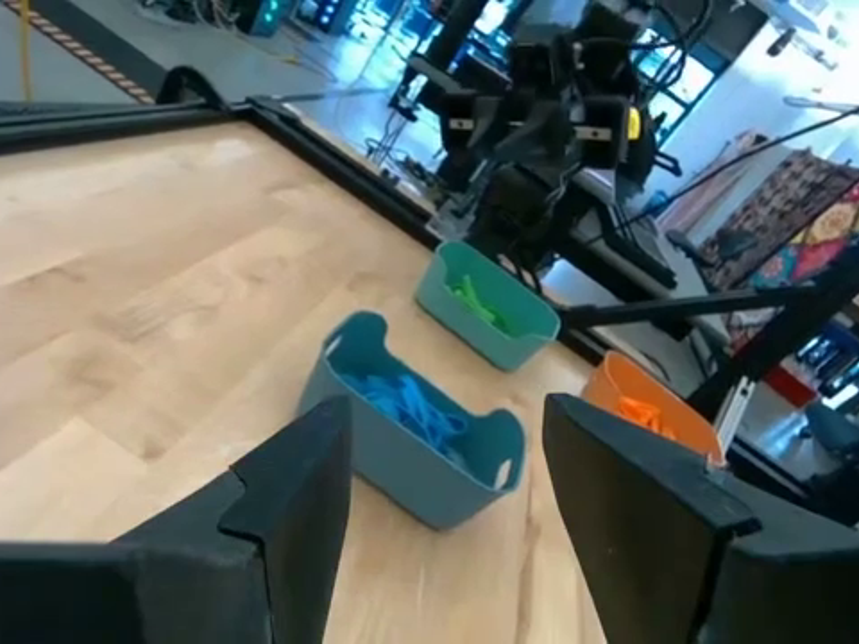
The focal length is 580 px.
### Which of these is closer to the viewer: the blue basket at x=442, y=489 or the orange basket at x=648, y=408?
The blue basket.

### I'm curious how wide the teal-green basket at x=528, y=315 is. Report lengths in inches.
Approximately 5.5 inches.

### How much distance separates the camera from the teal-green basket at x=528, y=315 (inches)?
Approximately 26.6 inches.

